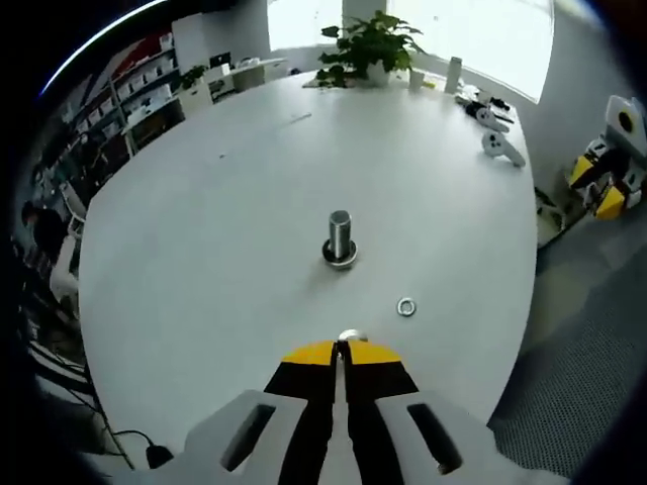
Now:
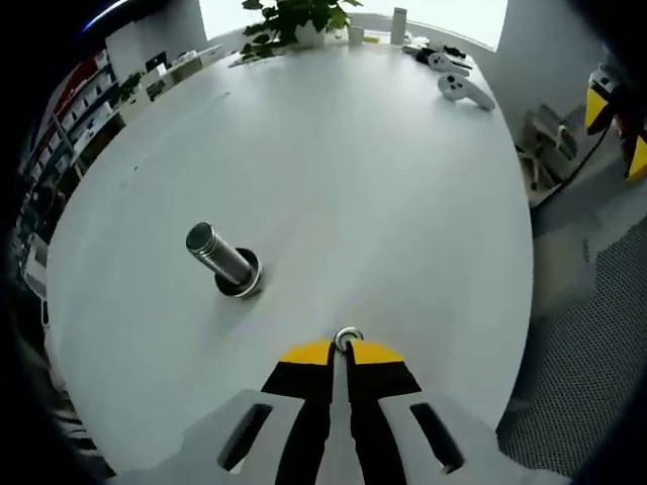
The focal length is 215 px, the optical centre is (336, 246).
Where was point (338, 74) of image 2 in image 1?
[401, 117]
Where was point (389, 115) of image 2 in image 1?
[442, 164]
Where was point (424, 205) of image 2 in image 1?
[460, 234]
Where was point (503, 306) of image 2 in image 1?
[508, 311]
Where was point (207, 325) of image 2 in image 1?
[299, 288]
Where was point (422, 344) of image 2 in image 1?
[451, 322]
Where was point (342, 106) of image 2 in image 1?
[407, 150]
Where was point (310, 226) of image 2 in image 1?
[386, 234]
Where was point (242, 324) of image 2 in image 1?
[330, 290]
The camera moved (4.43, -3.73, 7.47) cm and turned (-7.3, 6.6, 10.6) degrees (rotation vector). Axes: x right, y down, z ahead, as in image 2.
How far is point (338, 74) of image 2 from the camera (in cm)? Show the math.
In image 1: (401, 117)
Lens distortion: too large to triangulate
Depth by eye ≈ 35.1 cm
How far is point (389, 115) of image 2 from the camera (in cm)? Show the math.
In image 1: (442, 164)
Lens distortion: too large to triangulate
Depth by eye ≈ 25.8 cm
